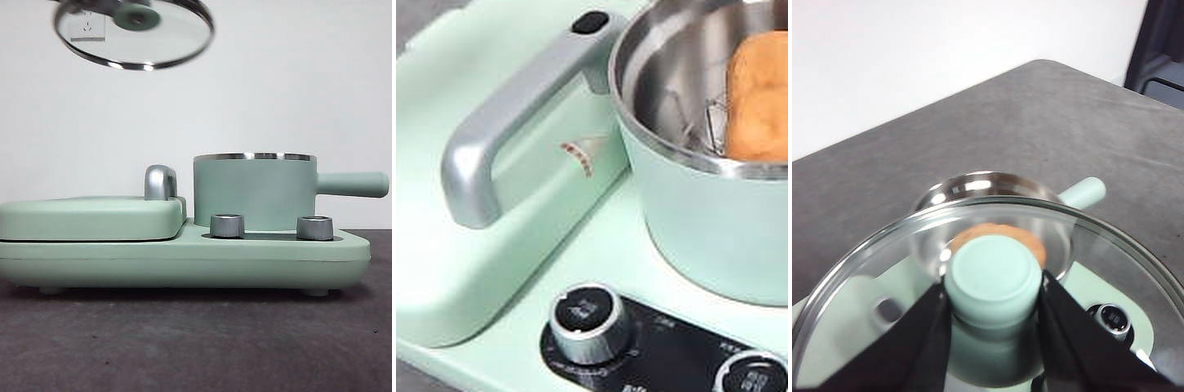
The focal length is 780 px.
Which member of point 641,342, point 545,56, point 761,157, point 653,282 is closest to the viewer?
point 761,157

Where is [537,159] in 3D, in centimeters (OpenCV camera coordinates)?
(-2.7, -1.8, 39.6)

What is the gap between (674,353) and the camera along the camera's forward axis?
33.7 cm

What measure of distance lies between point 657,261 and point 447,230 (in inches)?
3.96

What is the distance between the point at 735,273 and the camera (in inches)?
13.37

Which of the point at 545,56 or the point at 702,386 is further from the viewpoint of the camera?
the point at 545,56

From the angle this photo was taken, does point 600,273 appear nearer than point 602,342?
No

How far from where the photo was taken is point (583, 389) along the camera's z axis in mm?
335

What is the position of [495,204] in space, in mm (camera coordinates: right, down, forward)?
(-45, 4, 373)

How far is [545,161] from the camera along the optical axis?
0.40 metres

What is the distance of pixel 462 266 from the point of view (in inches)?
14.23

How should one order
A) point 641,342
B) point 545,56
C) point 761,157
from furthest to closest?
point 545,56 > point 641,342 > point 761,157

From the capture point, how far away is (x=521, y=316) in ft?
1.22

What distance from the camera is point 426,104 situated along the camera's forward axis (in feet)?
1.50

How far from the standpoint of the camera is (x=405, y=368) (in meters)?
0.44

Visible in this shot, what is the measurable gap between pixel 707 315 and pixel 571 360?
65mm

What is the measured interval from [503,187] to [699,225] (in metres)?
0.10

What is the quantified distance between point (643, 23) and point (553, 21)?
5.25 inches

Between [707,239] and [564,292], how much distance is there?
0.07m

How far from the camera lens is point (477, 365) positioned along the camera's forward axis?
35.8cm

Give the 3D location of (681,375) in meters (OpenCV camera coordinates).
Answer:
(0.038, 0.077, 0.327)

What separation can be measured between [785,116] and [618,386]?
0.440 feet

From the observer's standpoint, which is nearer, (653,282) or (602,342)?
(602,342)
